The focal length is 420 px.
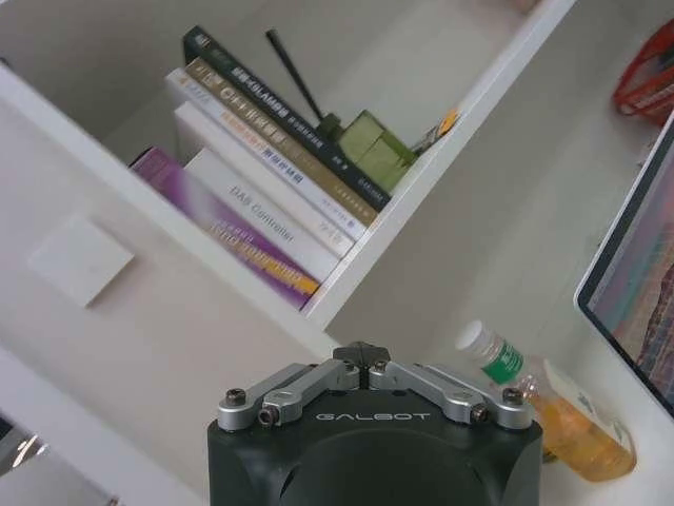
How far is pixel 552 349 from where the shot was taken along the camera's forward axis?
24.24 inches

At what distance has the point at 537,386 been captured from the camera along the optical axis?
394 mm

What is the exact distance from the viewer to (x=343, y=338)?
58.0 centimetres

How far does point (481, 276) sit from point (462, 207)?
0.116 meters

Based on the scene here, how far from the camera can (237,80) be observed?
405mm

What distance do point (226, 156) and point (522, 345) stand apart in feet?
1.745

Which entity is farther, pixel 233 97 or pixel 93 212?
pixel 93 212

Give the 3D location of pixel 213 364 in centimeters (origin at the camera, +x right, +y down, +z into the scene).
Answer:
(-16.2, 13.6, 53.7)

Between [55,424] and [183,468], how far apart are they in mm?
156

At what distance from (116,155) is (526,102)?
2.233 feet

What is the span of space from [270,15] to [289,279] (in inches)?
18.47

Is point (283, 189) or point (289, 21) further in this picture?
point (289, 21)

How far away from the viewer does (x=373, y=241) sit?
35.8 centimetres

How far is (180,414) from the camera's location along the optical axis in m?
0.518

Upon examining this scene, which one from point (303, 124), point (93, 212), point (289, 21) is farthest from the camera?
point (289, 21)

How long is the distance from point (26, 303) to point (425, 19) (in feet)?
2.434

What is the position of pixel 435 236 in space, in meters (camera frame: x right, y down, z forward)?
(0.152, -0.036, 0.647)

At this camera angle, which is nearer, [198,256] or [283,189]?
[198,256]

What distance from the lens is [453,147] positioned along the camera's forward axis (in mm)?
398

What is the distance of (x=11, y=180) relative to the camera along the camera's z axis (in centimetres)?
51.2

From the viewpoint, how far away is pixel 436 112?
68.8cm

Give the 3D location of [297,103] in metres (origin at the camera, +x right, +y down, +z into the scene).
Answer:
(-0.062, -0.235, 0.624)

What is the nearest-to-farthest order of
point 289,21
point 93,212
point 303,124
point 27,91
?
1. point 27,91
2. point 303,124
3. point 93,212
4. point 289,21
